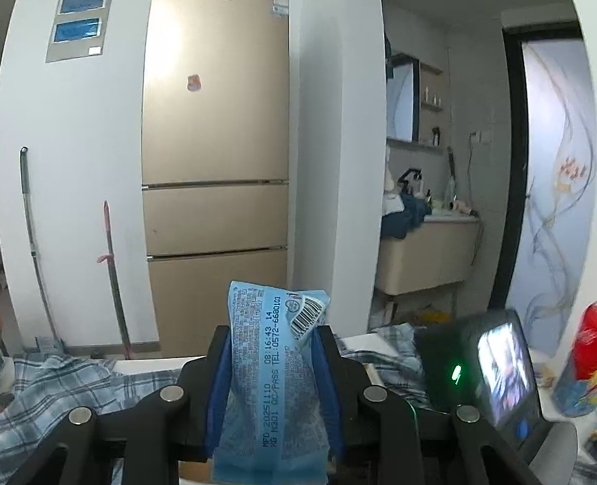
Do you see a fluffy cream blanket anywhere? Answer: no
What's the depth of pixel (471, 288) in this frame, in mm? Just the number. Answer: 2025
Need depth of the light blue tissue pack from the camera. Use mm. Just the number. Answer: 102
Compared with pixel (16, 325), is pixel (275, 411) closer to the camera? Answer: yes
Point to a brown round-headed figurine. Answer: no brown round-headed figurine visible
